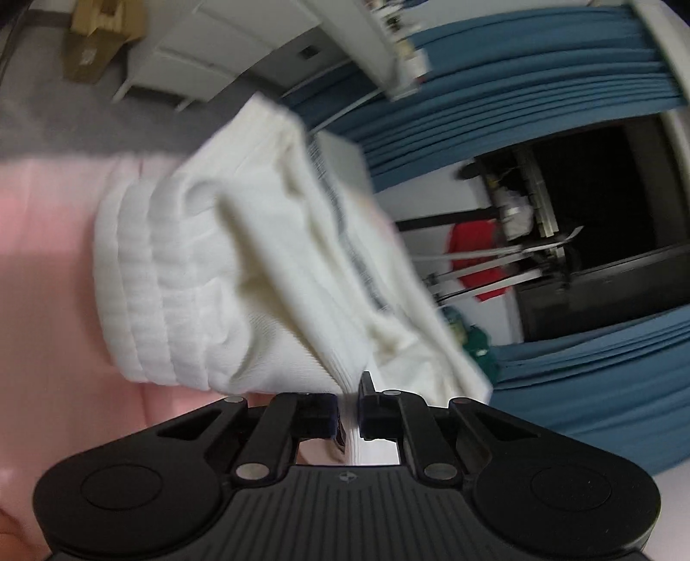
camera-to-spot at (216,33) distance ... 0.69 m
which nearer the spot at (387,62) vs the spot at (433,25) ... The spot at (387,62)
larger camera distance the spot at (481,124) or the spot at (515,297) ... The spot at (515,297)
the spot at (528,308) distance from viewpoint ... 1.81 m
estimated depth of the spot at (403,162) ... 1.70 m
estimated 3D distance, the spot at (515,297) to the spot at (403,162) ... 1.02 m
